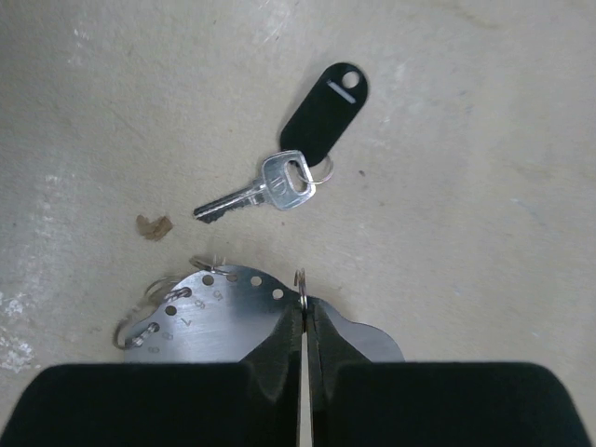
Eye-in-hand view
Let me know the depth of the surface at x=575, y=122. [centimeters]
about 20.9 centimetres
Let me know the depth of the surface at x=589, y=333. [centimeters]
about 22.6 centimetres
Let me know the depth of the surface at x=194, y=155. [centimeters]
about 17.0 centimetres
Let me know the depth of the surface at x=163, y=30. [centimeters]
about 16.3 centimetres
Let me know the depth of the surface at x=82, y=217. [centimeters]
about 16.3 centimetres
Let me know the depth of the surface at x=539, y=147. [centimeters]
about 20.6 centimetres
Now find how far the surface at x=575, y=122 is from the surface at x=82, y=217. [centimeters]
about 24.3 centimetres
